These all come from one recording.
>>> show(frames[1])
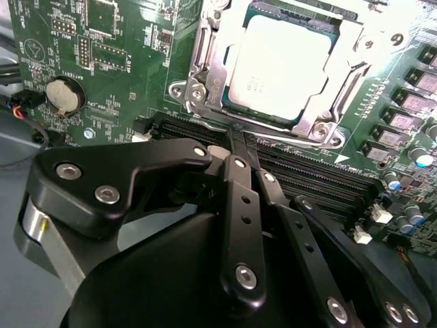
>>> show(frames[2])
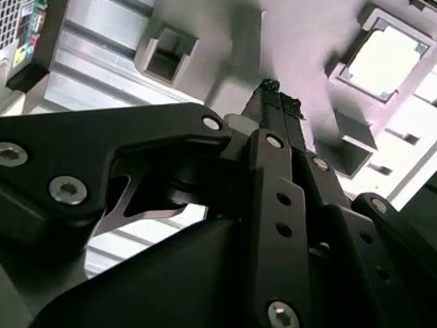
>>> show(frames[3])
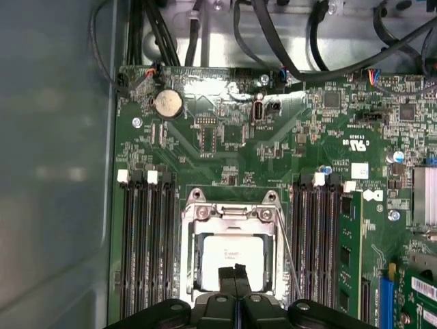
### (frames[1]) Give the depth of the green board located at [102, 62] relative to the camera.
Maybe 15.0 cm.

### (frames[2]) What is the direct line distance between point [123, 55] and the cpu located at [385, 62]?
roughly 21.1 cm

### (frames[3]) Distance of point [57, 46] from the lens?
13.3 cm or so.

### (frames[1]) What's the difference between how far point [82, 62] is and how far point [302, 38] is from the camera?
3.1 cm behind.

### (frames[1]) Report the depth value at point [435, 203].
16.5 cm, roughly.

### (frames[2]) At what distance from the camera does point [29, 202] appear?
Maybe 6.9 cm.

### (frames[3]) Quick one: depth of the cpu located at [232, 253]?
Its depth is about 19.2 cm.

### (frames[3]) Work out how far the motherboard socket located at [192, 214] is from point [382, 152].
About 15.0 cm apart.

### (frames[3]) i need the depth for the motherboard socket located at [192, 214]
Close to 19.8 cm.

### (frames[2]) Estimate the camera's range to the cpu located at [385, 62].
Approximately 31.2 cm.

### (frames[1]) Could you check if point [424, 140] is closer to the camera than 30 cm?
Yes.

